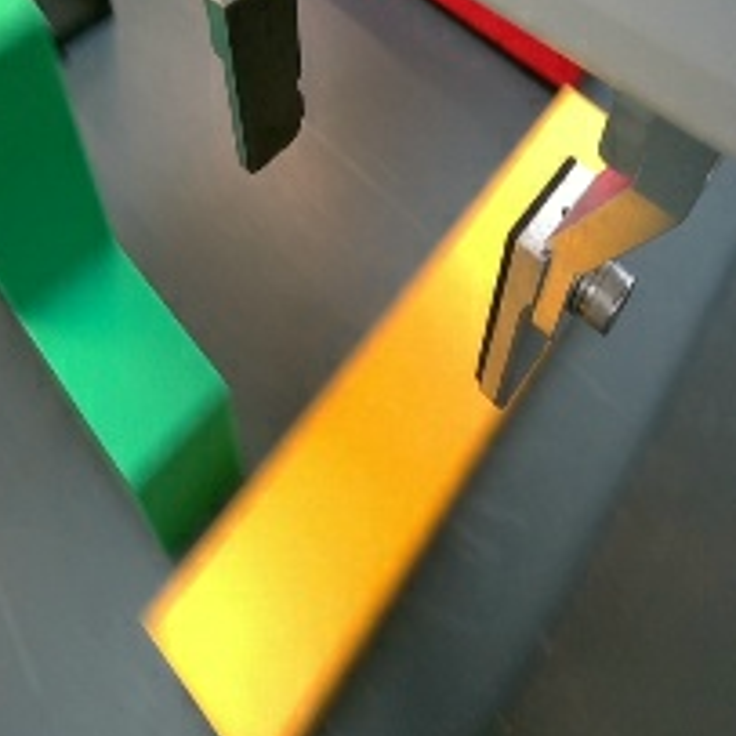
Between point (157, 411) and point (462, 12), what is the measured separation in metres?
0.22

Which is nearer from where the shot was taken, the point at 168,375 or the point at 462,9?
the point at 168,375

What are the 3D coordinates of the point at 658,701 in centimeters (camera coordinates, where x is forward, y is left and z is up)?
(13.6, -6.8, -5.9)

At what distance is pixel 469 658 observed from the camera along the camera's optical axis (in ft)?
0.55

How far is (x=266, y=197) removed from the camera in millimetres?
229

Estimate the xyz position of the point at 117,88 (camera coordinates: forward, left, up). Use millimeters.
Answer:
(247, 112, 94)

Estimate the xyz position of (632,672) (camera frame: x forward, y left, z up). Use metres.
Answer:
(0.144, -0.066, -0.057)

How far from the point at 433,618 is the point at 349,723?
33 millimetres

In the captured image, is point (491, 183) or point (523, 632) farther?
point (491, 183)

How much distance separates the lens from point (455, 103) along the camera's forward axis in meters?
0.26

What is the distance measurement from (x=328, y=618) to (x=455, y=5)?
23.9cm

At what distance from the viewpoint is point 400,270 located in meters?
0.22

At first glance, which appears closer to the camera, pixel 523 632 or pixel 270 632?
pixel 270 632

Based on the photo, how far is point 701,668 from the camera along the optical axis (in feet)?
0.44

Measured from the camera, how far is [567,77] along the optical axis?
26.0 cm

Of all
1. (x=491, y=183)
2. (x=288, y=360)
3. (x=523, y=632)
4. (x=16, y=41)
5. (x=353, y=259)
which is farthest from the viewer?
(x=491, y=183)

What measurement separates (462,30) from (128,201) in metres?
0.17

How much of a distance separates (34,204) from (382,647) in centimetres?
12.9

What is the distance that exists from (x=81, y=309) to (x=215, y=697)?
3.29 inches

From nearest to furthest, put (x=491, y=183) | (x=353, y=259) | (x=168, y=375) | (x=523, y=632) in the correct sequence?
(x=168, y=375) → (x=523, y=632) → (x=353, y=259) → (x=491, y=183)

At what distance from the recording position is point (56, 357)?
0.14 meters

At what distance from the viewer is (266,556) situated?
0.450ft

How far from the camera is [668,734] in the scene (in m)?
0.13
